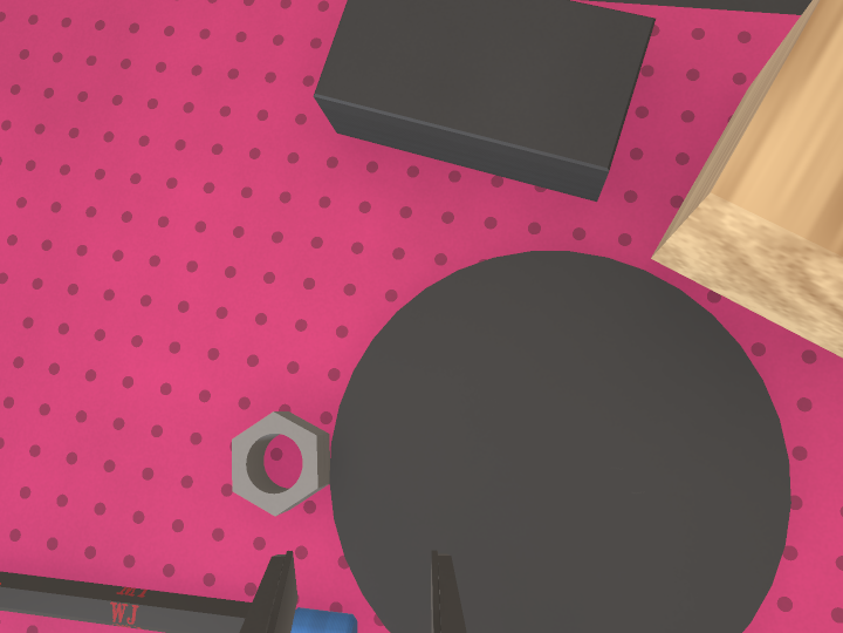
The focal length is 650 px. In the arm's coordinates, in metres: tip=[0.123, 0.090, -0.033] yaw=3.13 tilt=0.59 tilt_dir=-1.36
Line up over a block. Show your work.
Block: at (488, 84)
Where the gripper would land: (385, 549)
Gap right in the picture ≈ 0.024 m
Gap up in the picture ≈ 0.096 m
Picture right, in the arm's axes = (cos(yaw), sin(yaw)) = (cos(3.13), sin(3.13)) = (-1.000, 0.012)
Picture up, in the arm's axes = (-sin(yaw), cos(yaw)) = (-0.012, -1.000)
Move = gap right × picture right + gap up × picture up = 0.024 × (-1.000, 0.012) + 0.096 × (-0.012, -1.000) = (-0.025, -0.096) m
Goal = tip + move = (0.123, 0.090) + (-0.025, -0.096) = (0.098, -0.006) m
Distance to move = √((-0.025)² + (-0.096)²) = 0.099 m
Lined up to begin with (within 0.02 m)? 0.099 ≥ 0.02, so no
